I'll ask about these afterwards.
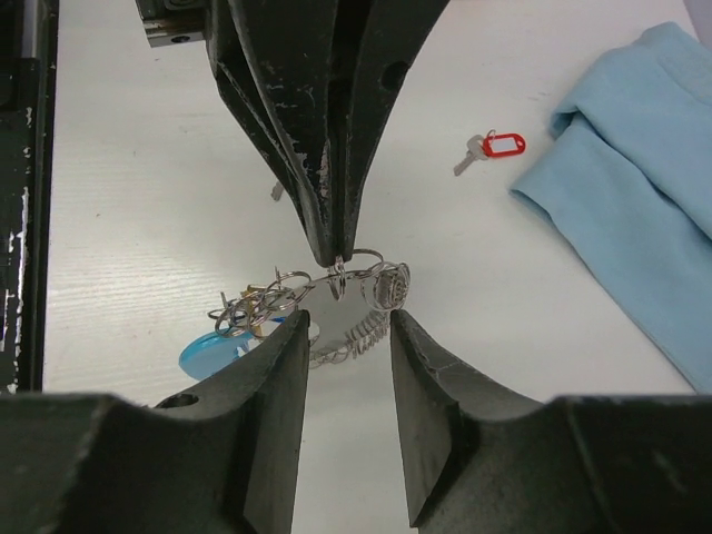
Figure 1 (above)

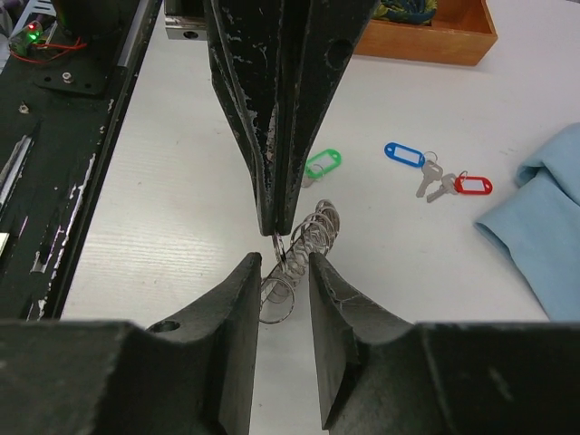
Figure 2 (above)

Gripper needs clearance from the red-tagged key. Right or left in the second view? Left
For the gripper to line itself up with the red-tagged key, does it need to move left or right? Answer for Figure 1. Right
